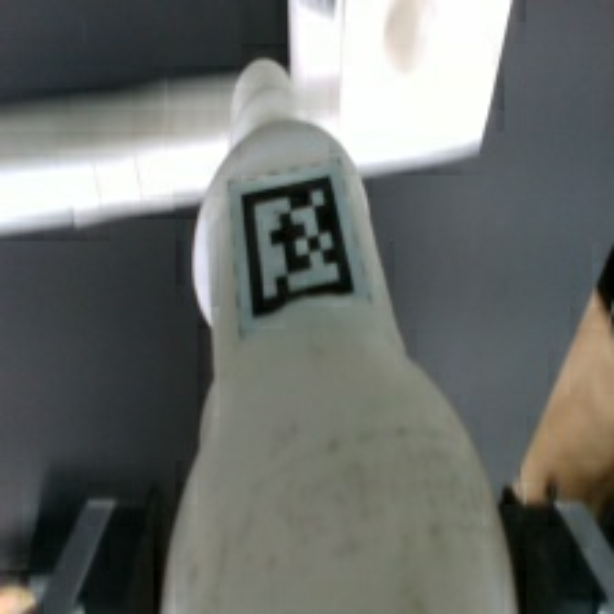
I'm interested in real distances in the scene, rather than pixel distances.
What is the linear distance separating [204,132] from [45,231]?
4.23 inches

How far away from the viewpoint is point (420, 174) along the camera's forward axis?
284mm

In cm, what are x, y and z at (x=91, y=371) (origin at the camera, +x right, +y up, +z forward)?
(-15.6, -2.8, 30.9)

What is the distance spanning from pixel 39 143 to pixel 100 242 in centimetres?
5.1

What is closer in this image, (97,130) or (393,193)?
(97,130)

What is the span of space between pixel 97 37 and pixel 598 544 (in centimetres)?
23.1

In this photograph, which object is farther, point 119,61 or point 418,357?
point 418,357

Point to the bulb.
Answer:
(302, 412)

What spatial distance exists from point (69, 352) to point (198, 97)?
0.147 m

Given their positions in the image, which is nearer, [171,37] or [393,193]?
[171,37]

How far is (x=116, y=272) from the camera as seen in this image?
0.908 feet

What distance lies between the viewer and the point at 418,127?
0.229 m

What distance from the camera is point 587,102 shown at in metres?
0.283

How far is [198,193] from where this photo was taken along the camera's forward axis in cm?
22.6

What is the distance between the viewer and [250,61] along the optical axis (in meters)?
0.234

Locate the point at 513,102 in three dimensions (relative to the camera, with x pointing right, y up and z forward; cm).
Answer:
(12.7, 7.0, 27.3)

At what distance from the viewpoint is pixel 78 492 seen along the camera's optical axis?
0.362 meters

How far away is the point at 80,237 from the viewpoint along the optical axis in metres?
0.262
